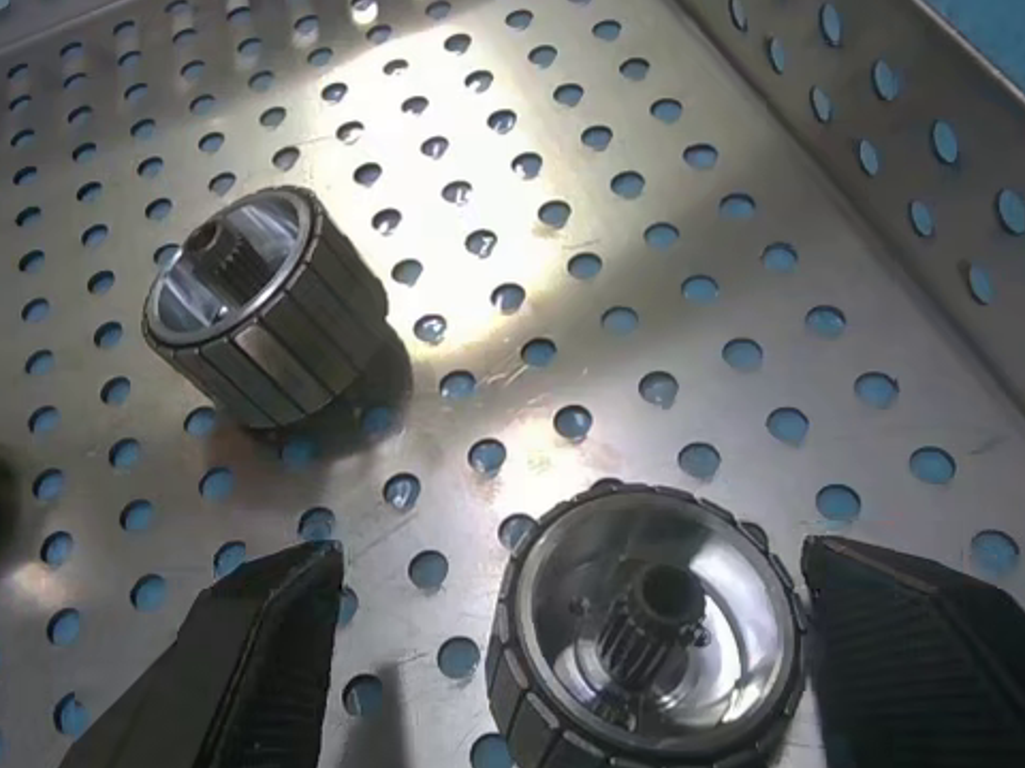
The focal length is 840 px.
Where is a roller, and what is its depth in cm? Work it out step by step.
Location: (650, 641)
Endpoints: (497, 608), (795, 712)
Size in pixels = sqrt((795 - 497)^2 + (712 - 608)^2) = 316 px
True size ≈ 3.6 cm
Distance = focal length * true size / size in pixels = 840 * 3.6 / 316 = 9.6 cm
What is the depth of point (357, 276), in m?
0.134
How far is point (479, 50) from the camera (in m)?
0.188
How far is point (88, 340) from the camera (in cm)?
17.1
